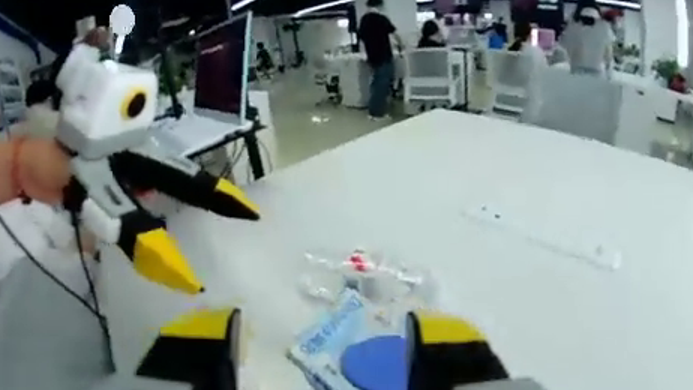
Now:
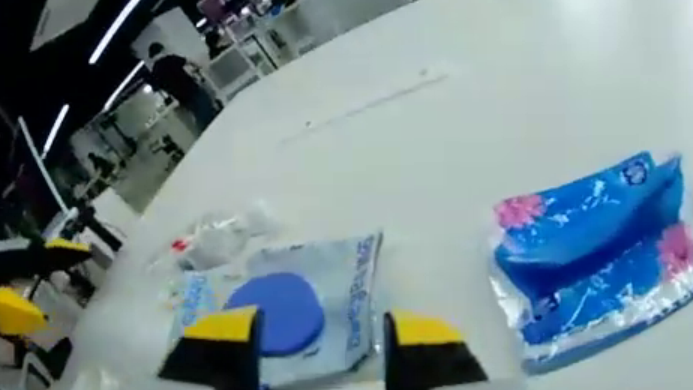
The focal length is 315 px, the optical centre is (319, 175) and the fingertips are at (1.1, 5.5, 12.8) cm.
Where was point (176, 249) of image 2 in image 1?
[353, 265]
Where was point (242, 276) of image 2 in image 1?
[390, 326]
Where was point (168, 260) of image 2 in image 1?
[337, 266]
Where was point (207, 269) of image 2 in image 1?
[366, 298]
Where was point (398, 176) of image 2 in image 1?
[542, 332]
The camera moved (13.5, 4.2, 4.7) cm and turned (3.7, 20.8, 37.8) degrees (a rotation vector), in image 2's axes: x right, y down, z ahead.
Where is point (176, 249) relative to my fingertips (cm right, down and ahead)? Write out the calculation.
In image 1: (353, 265)
Lens distortion: too large to triangulate
Estimated depth: about 30.6 cm
Right of the camera: about -15.3 cm
Down from the camera: about 8.0 cm
Offset = (right, down, depth) - fingertips = (-15.3, 8.0, 30.6) - (1.1, 5.5, 12.8) = (-16.4, 2.5, 17.8) cm
Between the fingers? no
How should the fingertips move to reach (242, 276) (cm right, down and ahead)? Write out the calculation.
In image 1: (390, 326)
Lens distortion: too large to triangulate
Estimated depth: about 28.2 cm
Right of the camera: about -7.3 cm
Down from the camera: about 9.6 cm
Offset = (right, down, depth) - fingertips = (-7.3, 9.6, 28.2) - (1.1, 5.5, 12.8) = (-8.4, 4.1, 15.4) cm
Between the fingers? no
